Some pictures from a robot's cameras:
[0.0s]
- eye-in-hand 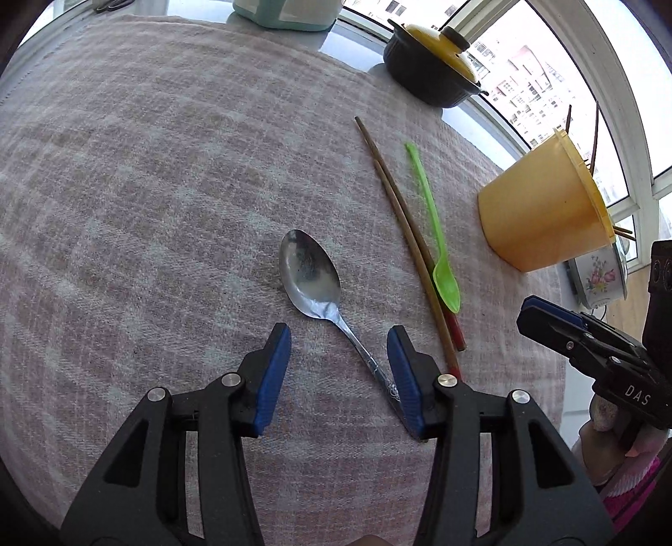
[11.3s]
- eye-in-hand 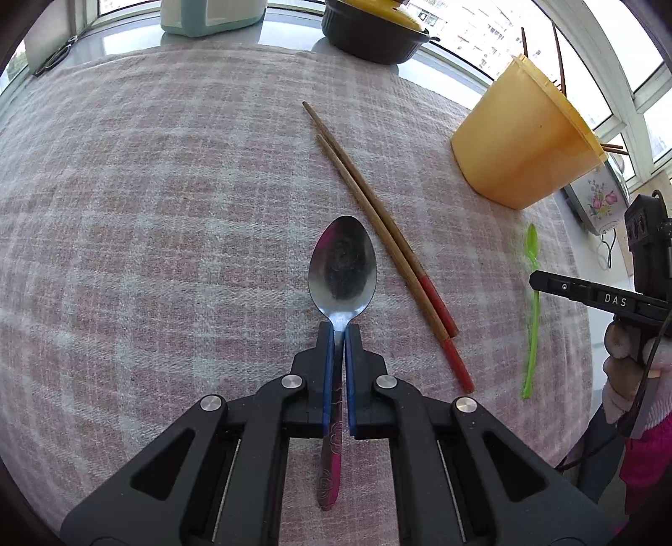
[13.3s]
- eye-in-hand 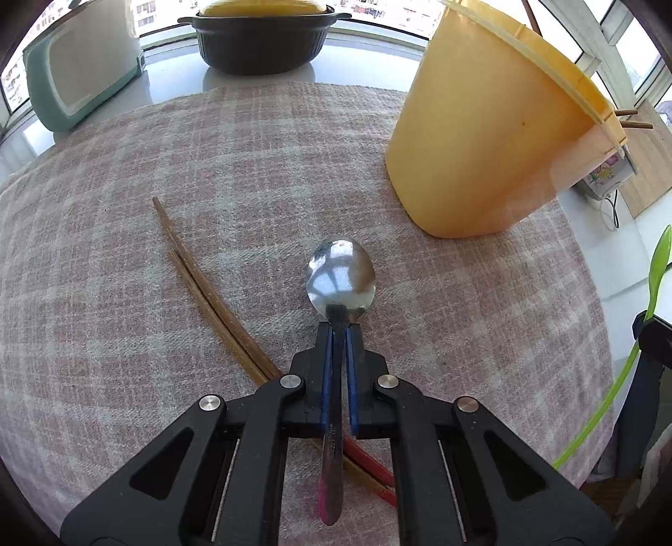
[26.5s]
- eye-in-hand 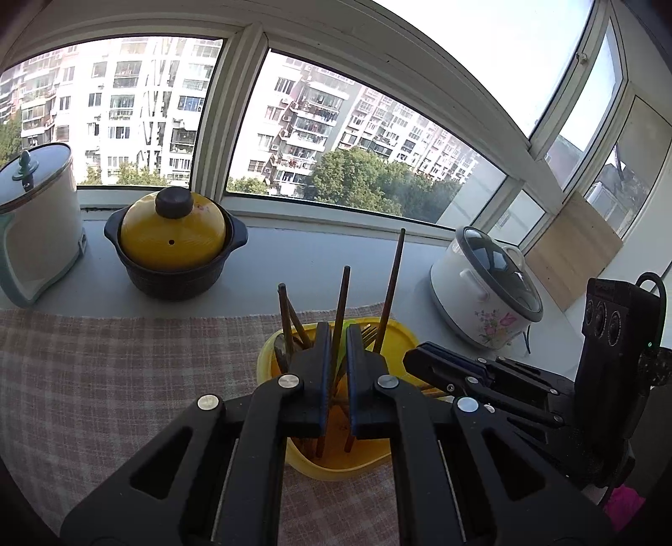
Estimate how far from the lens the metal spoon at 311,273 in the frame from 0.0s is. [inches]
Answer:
5.4 inches
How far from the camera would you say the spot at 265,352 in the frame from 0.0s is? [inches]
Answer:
3.6 inches
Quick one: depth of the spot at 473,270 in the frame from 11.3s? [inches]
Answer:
7.6 inches
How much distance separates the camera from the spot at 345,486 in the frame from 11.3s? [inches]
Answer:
4.2 inches
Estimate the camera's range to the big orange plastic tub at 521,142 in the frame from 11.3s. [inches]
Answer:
6.4 inches
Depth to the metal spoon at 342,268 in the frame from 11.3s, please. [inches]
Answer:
5.3 inches
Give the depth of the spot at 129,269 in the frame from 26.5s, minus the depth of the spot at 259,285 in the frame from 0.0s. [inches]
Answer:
3.5 inches
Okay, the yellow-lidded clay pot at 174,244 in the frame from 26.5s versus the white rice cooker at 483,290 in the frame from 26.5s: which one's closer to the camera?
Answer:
the yellow-lidded clay pot
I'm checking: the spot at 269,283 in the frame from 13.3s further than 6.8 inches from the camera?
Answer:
no
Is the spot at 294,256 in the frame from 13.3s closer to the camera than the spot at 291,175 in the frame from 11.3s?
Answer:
yes
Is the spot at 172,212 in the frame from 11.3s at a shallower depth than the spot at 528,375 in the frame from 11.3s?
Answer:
yes
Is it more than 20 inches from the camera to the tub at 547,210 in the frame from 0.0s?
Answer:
no
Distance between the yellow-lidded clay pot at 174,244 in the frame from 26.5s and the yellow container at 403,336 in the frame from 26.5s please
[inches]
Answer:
10.1 inches
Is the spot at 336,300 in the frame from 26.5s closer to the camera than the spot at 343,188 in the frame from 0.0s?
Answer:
no
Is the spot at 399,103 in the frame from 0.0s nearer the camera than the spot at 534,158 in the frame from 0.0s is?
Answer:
no
